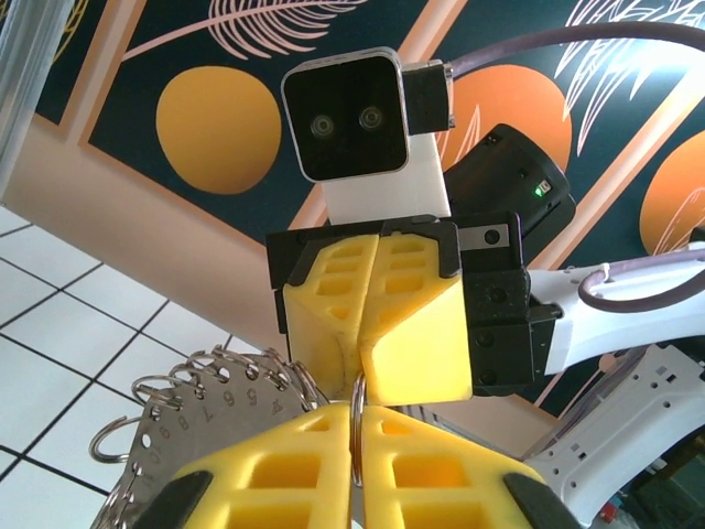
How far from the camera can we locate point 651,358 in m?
0.392

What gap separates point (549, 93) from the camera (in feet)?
1.976

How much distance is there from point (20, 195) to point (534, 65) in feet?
2.516

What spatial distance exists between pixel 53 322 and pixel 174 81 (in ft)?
1.151

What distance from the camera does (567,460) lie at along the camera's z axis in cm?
41.7

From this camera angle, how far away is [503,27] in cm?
57.3

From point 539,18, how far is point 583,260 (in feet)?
1.189

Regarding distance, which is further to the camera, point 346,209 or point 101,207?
point 101,207

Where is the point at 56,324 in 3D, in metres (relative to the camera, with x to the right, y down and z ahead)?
(-0.313, 0.061, 0.460)

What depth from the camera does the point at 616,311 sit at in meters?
0.285

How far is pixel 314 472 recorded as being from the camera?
0.071 metres

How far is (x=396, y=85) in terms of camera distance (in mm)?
150

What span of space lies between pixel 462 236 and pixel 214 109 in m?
0.537

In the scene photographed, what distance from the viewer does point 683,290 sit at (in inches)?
11.39

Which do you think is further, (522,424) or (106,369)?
(522,424)

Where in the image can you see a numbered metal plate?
[182,430]

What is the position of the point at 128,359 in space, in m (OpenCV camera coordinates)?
(-0.245, 0.102, 0.478)

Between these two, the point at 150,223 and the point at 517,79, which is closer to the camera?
the point at 517,79
